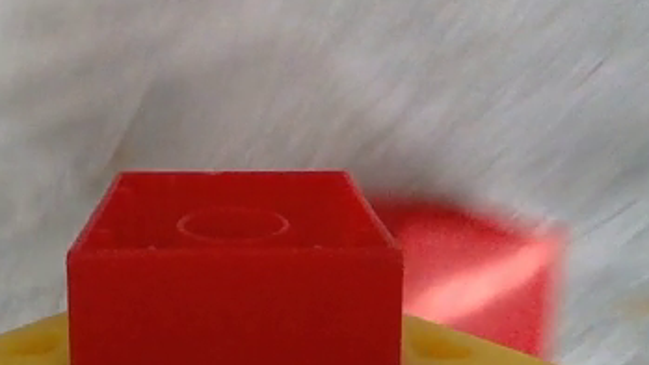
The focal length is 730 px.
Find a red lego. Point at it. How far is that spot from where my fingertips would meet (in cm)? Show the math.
Where the fingertips would meet: at (235, 354), depth ~ 9.3 cm
Red lego: at (235, 300), depth ~ 6.3 cm
Ahead = object depth - fingertip depth = 6.3 - 9.3 = -3.0 cm
Right of the fingertips ~ 0.0 cm
Down from the fingertips ~ -1.6 cm
Distance = sqrt(ahead**2 + right**2 + down**2) = sqrt((-3.0)**2 + 0.0**2 + (-1.6)**2) = 3.4 cm
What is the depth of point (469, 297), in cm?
12.9
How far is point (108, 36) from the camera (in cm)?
15.0
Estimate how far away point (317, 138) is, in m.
0.157
